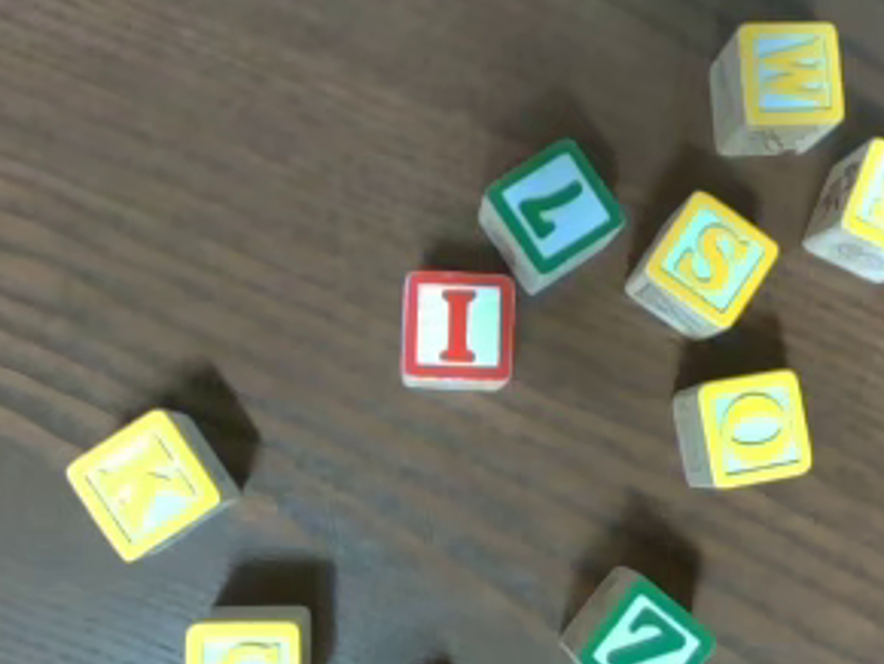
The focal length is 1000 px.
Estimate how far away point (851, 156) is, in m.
0.30
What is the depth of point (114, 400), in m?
0.29
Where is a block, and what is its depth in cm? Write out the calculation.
Location: (150, 482)
Edges: (96, 519), (208, 445)
Size in the image = √((208 - 96)² + (519 - 445)²) = 134 px
Real size ≈ 3.4 cm
Depth = focal length × real size / size in the image = 1000 × 3.4 / 134 = 25.4 cm
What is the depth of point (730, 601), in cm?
30.7
